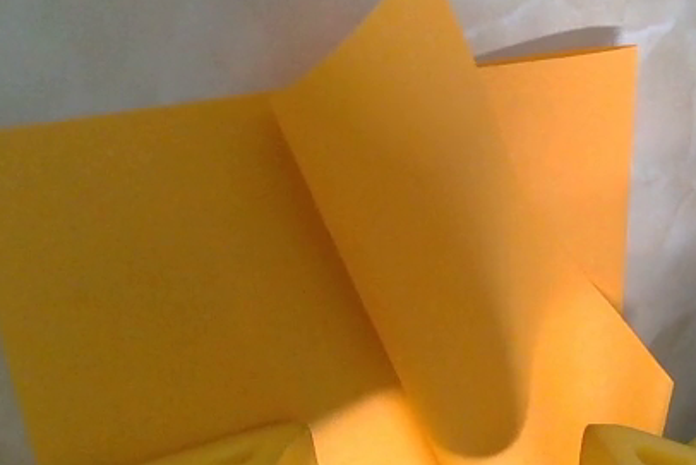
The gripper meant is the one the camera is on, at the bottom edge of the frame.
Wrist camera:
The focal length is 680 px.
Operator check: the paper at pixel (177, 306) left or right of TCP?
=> left
